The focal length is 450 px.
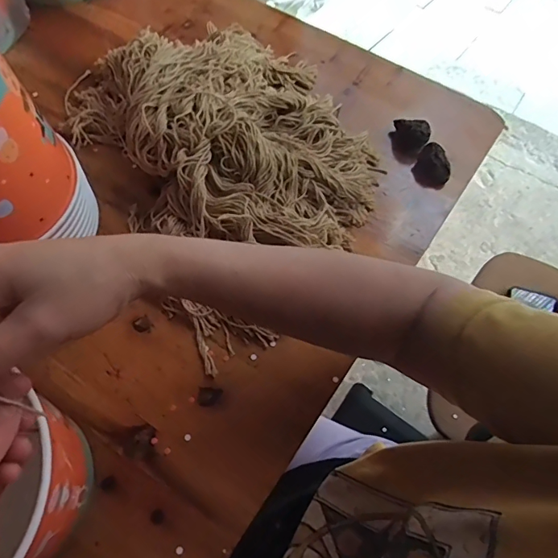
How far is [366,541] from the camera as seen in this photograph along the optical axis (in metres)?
0.326

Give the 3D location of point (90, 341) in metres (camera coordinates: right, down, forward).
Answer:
(-0.169, 0.056, 0.399)

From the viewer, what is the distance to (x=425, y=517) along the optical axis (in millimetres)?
279

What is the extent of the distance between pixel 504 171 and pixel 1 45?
1319 millimetres

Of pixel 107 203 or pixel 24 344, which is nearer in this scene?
pixel 24 344

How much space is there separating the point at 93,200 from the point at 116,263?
255 millimetres

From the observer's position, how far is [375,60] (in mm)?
578

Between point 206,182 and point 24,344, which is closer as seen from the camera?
point 24,344

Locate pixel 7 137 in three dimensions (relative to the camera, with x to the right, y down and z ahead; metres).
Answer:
(-0.191, -0.100, 0.315)

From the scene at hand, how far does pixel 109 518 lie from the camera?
342mm

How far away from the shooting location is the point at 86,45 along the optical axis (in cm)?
58.3

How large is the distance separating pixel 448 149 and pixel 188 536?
18.19 inches

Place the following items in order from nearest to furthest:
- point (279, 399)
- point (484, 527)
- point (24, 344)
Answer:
1. point (24, 344)
2. point (484, 527)
3. point (279, 399)

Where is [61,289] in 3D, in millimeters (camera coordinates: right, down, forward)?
(-105, 5, 215)

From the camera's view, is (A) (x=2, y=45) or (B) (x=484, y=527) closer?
(B) (x=484, y=527)

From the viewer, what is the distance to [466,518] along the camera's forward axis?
249 mm

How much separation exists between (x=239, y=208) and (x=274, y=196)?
0.040m

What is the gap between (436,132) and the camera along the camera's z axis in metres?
0.514

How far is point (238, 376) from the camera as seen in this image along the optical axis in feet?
1.304

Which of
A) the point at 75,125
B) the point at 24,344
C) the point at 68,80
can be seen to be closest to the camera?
the point at 24,344

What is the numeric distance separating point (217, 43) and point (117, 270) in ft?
1.321

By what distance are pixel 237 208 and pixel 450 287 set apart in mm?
201

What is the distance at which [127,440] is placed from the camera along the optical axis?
367 millimetres
